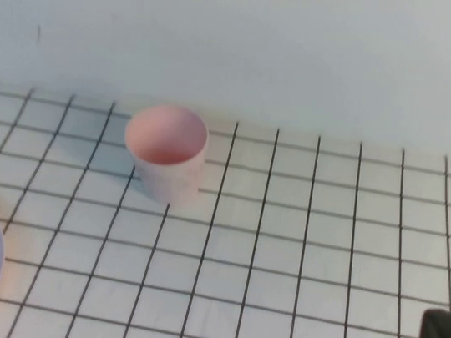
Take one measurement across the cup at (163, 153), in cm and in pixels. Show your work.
True size: about 9.5 cm
Endpoints: (157, 200), (171, 106)
Size in the image = sqrt((171 - 157)^2 + (200 - 106)^2) = 95 px
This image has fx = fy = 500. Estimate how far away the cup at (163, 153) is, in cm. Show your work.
Depth = focal length * true size / size in the image = 500 * 9.5 / 95 = 50.0 cm
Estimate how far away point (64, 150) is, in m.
0.539
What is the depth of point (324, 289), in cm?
47.9
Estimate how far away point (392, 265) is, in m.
0.496
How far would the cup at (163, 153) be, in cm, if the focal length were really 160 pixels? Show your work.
Depth = focal length * true size / size in the image = 160 * 9.5 / 95 = 16.0 cm
